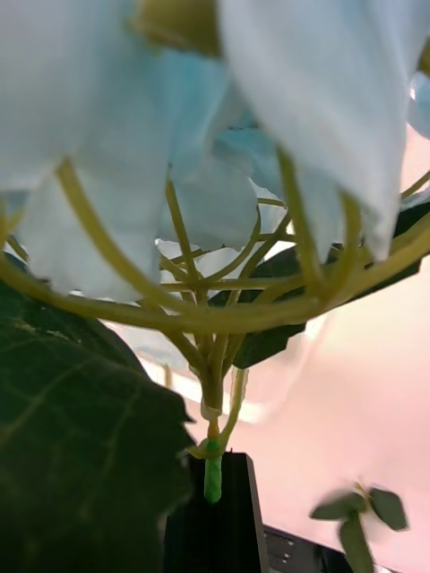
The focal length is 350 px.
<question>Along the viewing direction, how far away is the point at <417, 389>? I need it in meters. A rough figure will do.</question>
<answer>0.35 m</answer>
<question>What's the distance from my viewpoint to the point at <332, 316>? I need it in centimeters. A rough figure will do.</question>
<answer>35 cm</answer>
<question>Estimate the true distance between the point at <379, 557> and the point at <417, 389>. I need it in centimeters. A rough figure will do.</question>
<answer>19 cm</answer>
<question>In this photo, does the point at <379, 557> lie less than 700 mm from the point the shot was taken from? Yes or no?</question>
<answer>yes</answer>
